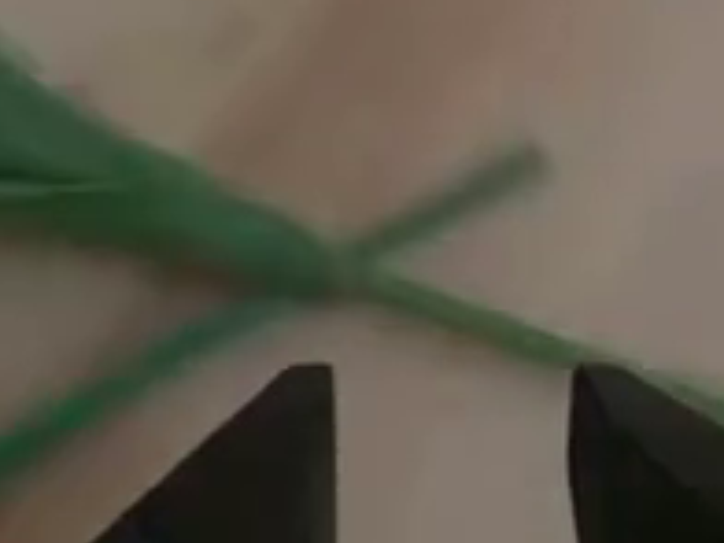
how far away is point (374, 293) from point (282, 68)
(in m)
0.034 m.
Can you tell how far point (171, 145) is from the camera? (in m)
0.157 m.
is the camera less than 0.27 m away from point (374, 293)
Yes.
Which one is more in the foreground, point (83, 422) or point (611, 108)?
Point (83, 422).
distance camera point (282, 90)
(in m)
0.165 m.
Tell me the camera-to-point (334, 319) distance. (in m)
0.161 m.
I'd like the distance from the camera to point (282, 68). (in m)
0.165 m.
